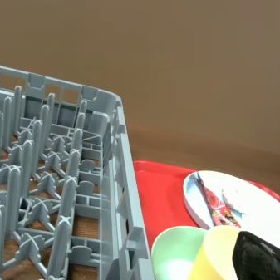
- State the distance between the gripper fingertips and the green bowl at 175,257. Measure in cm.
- 24.0 centimeters
